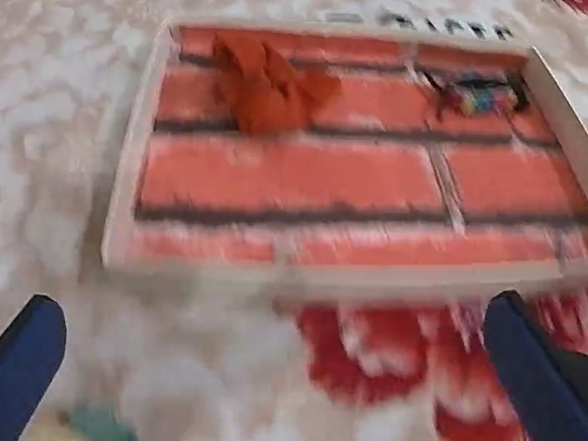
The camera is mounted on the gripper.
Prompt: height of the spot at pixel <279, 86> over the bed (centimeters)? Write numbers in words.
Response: Three centimetres

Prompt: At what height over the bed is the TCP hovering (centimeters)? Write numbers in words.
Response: Thirteen centimetres

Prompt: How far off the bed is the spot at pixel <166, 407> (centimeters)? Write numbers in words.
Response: Zero centimetres

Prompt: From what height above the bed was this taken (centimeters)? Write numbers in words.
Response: Twenty-five centimetres

